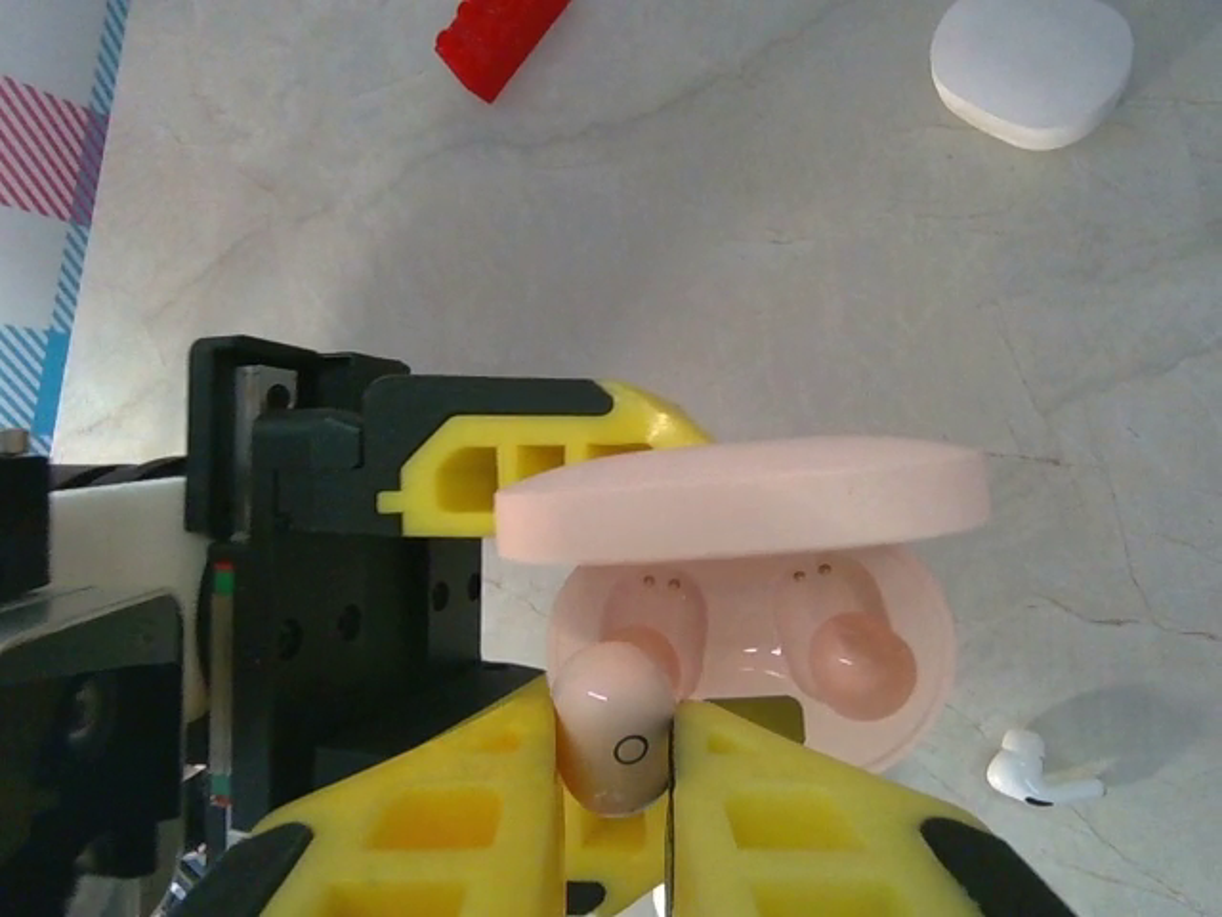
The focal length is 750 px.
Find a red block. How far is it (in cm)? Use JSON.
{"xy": [499, 35], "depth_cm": 34.0}
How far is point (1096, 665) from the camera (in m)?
0.24
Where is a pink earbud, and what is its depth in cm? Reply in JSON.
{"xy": [615, 736], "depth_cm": 8.3}
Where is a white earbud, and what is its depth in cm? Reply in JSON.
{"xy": [1032, 768], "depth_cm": 24.2}
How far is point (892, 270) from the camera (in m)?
0.27
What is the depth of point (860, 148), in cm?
27.9
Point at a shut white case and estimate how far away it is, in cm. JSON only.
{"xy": [1032, 67], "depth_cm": 23.0}
